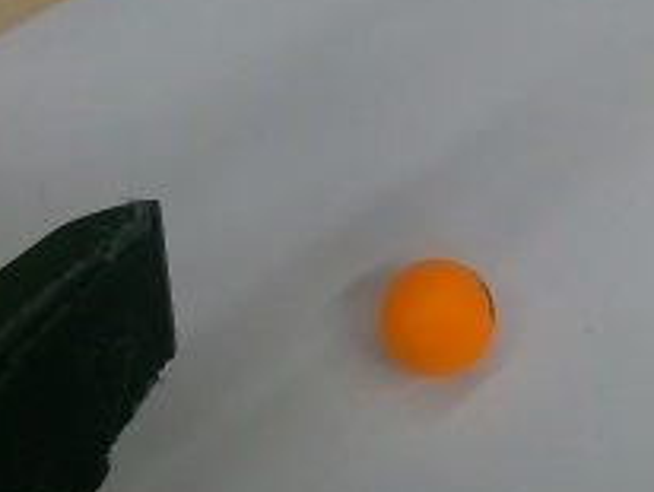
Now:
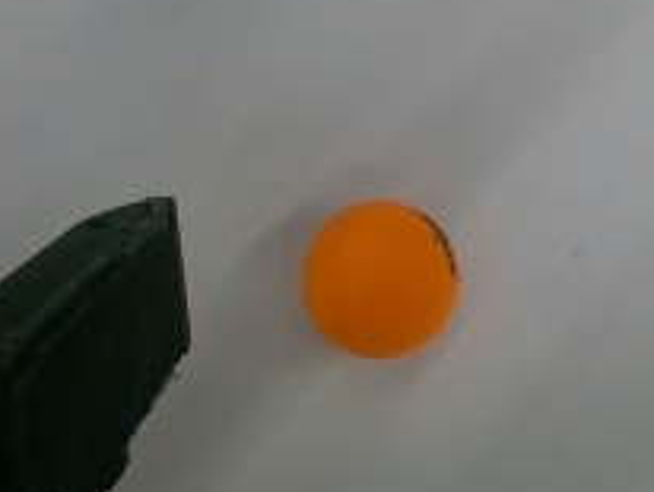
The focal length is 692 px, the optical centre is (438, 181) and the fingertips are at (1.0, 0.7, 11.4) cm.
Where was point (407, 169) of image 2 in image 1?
[462, 246]
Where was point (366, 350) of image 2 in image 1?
[419, 372]
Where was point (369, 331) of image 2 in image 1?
[423, 357]
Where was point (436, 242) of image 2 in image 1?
[481, 291]
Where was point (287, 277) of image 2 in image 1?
[364, 318]
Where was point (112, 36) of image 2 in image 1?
[263, 131]
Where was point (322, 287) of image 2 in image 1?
[392, 322]
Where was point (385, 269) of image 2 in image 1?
[443, 302]
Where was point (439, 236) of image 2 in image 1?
[483, 287]
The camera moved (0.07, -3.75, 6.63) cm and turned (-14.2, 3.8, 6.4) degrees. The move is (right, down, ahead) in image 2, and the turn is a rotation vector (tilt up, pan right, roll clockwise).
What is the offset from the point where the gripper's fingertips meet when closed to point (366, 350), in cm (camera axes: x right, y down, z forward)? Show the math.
In image 1: (419, 372)
Lens distortion: small
Corrected for the turn = (419, 372) rotated by (14.2, -3.8, -6.4) degrees = (386, 200)
Disparity in y = 200 − 350 = -150 px
Pixels from centre = 200 − 181 = 19 px
Depth = (focal length × move down − pixels from centre × move ahead) ÷ disparity = (692 × (-3.75) − 19 × 6.63) ÷ (-150) = (-2595 − 125.97) ÷ (-150) = -2720.97 ÷ (-150) = 18.1 cm
Right of the camera = (x − centre x) × depth ÷ focal length = (366 − 438) × 18.1 ÷ 692 = -1.9 cm
Down from the camera = (y − centre y) × depth ÷ focal length = (350 − 181) × 18.1 ÷ 692 = 4.4 cm
From the fingertips = (right, down, depth) − fingertips = (-1.9, 4.4, 18.1) − (1.0, 0.7, 11.4) = (-2.9, 3.7, 6.7) cm
If I closed now, would that point be between the fingertips? no
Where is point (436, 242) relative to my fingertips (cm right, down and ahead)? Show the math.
In image 1: (481, 291)
Lens distortion: small
Corrected for the turn = (481, 291) rotated by (14.2, -3.8, -6.4) degrees = (437, 116)
Disparity in y = 116 − 242 = -126 px
Pixels from centre = 116 − 181 = -65 px
Depth = (focal length × move down − pixels from centre × move ahead) ÷ disparity = (692 × (-3.75) − (-65) × 6.63) ÷ (-126) = (-2595 − (-430.95)) ÷ (-126) = -2164.05 ÷ (-126) = 17.2 cm
Right of the camera = (x − centre x) × depth ÷ focal length = (436 − 438) × 17.2 ÷ 692 = 0.0 cm
Down from the camera = (y − centre y) × depth ÷ focal length = (242 − 181) × 17.2 ÷ 692 = 1.5 cm
From the fingertips = (right, down, depth) − fingertips = (0.0, 1.5, 17.2) − (1.0, 0.7, 11.4) = (-1.0, 0.8, 5.8) cm
If I closed now, would that point be between the fingertips? no
